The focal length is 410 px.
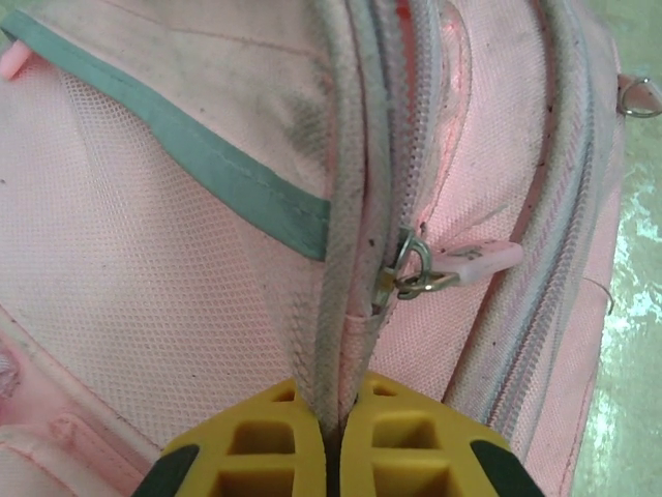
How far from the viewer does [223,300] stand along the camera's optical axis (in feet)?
0.38

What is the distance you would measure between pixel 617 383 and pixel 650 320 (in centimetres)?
3.1

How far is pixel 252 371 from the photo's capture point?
11.0 centimetres

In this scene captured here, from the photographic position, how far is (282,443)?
0.236ft

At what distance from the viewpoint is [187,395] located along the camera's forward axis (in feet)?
0.37

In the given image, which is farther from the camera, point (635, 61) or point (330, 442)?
point (635, 61)

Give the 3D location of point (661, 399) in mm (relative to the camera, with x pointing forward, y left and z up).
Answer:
(162, -134, -60)

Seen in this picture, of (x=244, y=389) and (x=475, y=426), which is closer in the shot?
(x=475, y=426)

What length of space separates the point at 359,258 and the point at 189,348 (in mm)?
65

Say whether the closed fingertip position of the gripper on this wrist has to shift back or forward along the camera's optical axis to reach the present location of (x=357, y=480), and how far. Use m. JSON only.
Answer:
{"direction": "back", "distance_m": 0.039}

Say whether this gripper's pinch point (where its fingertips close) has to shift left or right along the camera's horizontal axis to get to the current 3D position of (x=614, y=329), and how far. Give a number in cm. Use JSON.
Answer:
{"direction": "right", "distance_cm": 12.2}

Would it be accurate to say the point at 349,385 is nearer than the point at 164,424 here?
Yes

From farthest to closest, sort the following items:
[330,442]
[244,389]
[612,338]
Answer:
[612,338]
[244,389]
[330,442]

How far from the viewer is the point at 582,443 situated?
16.2cm

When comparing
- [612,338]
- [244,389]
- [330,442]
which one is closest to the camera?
[330,442]

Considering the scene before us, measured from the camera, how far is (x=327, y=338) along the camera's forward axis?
7.6cm

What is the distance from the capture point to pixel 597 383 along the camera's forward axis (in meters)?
0.17

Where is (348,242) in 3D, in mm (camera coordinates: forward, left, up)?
(76, -4, 1)

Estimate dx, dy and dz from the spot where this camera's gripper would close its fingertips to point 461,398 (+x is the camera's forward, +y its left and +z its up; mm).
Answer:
(16, -34, -6)

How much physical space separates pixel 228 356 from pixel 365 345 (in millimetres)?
51

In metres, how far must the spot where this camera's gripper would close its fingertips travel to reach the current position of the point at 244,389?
0.03

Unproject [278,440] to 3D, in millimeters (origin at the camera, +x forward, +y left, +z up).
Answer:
(72, 9, -34)

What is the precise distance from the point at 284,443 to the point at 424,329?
5.5cm

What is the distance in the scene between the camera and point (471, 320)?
113 millimetres

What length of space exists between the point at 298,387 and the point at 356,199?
39 millimetres

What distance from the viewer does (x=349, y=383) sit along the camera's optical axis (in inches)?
3.01

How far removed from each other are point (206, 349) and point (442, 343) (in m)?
0.07
